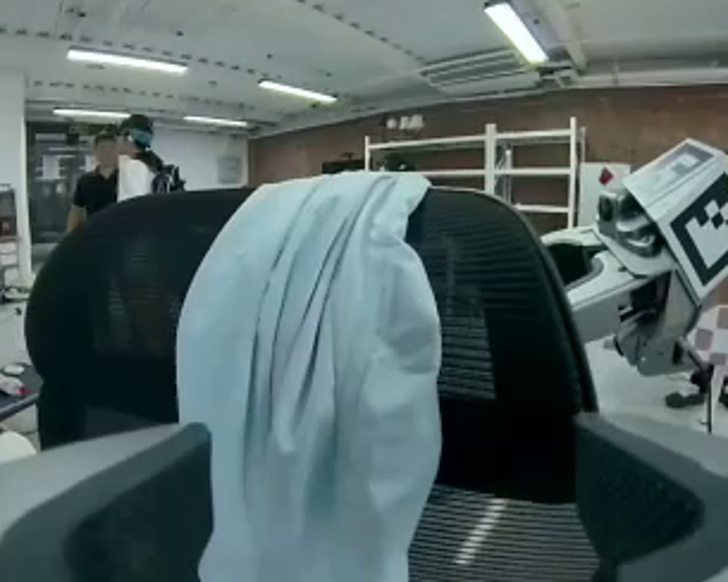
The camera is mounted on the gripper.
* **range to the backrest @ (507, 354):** 0.15 m
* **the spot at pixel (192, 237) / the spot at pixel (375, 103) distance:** 5.01 m
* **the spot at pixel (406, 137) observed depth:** 4.51 m
